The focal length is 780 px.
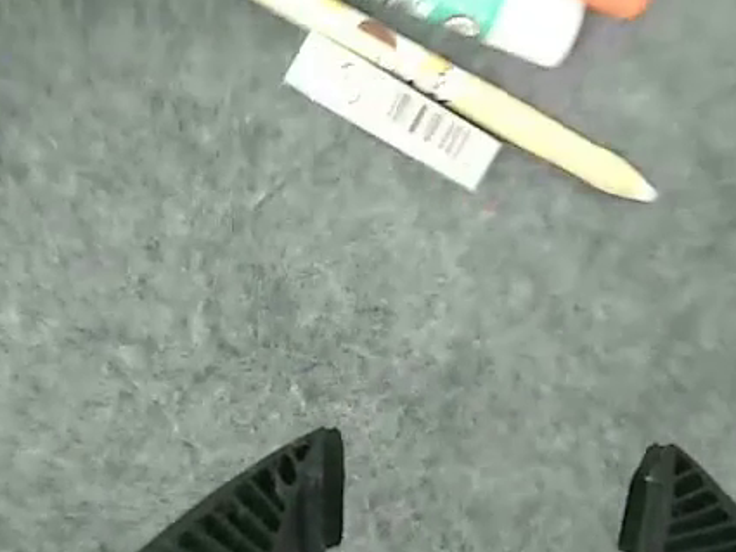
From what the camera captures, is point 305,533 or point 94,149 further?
point 94,149

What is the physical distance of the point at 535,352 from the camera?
243 millimetres

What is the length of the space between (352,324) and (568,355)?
7.0 cm

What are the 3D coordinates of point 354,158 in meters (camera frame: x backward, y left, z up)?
(-0.231, 0.004, 0.034)

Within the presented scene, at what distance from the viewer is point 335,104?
21.4 centimetres

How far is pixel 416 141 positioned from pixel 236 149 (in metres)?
0.052

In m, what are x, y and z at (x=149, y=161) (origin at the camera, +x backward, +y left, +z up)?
(-0.227, 0.061, 0.032)

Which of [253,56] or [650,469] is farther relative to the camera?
[253,56]

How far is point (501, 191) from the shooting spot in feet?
0.772

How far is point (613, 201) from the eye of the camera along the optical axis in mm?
239

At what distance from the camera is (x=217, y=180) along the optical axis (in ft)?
0.750

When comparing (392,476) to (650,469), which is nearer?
(650,469)

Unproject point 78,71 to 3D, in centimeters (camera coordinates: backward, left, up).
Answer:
(-22.2, 7.8, 5.5)

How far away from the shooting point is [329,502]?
0.395 feet

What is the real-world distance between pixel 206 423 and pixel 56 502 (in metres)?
0.051

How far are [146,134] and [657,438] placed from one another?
0.185 metres

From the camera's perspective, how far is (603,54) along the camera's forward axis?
0.232m

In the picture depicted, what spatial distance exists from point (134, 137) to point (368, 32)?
71mm

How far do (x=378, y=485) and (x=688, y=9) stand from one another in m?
0.173

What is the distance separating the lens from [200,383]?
9.33 inches

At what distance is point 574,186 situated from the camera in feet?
0.777
